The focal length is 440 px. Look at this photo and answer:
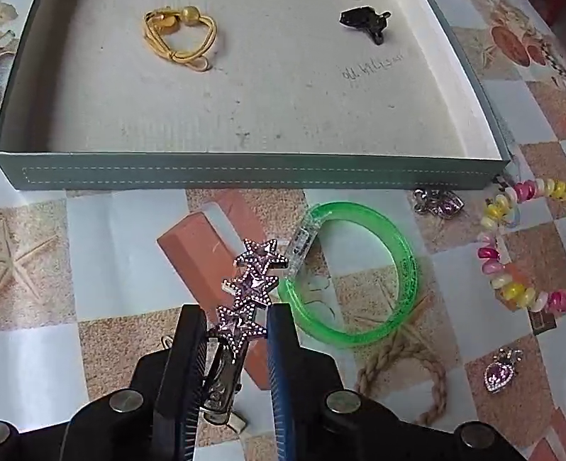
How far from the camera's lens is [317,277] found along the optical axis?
20.5 centimetres

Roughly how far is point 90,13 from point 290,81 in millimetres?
139

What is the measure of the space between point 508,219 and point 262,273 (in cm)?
18.2

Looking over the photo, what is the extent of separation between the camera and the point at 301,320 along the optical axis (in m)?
0.194

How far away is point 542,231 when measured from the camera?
0.255 meters

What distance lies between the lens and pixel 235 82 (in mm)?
237

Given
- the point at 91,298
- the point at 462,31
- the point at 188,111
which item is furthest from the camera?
the point at 462,31

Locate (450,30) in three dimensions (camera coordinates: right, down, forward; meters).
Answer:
(0.123, -0.140, 0.274)

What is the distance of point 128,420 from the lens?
7.1 cm

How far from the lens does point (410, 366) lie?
19.8 centimetres

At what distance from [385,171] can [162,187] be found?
111 mm

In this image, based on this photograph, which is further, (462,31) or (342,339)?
(462,31)

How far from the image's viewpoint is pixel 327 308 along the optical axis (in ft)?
0.657

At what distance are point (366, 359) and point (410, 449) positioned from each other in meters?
0.124

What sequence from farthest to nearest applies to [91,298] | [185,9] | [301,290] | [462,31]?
[462,31] > [185,9] > [301,290] > [91,298]

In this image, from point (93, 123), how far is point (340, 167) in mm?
128

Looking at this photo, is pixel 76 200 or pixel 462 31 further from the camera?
pixel 462 31

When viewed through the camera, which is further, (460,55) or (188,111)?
(460,55)

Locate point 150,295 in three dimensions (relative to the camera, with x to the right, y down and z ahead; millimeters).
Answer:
(-57, 29, 183)

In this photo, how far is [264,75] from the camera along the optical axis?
0.244 metres

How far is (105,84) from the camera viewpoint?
0.217 meters

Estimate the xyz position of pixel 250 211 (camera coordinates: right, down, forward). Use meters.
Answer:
(-0.015, -0.009, 0.209)

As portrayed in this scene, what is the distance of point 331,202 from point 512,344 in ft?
0.430
